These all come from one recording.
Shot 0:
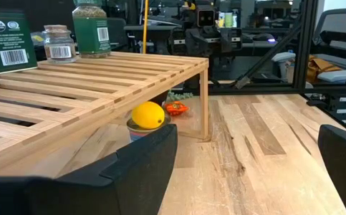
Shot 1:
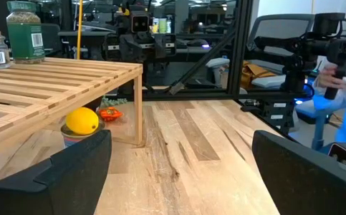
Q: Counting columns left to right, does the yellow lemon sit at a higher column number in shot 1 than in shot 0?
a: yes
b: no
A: b
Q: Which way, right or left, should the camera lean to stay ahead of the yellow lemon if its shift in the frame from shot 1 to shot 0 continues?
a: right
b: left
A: a
